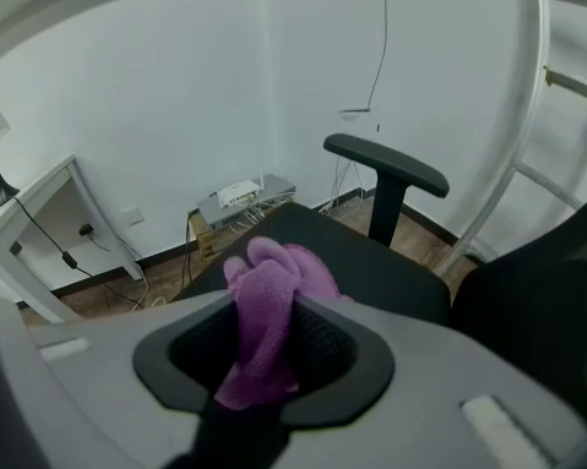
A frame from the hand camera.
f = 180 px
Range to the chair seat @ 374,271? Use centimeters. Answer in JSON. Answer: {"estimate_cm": 35.4}
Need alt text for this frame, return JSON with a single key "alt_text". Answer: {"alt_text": "Wrist-camera view of a gripper with a purple cloth between its jaws, in front of a black office chair in a white-walled room."}
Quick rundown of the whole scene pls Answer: A gripper in the foreground has a bunched purple cloth at its jaws, with a black office chair just beyond it. Behind are white walls, a white-legged table on the left, a white router with antennas and a tangle of cables in the corner. A pale ladder-like frame stands on the right.
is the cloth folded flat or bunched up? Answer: It's bunched up.
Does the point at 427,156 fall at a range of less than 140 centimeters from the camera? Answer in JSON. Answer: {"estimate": true}
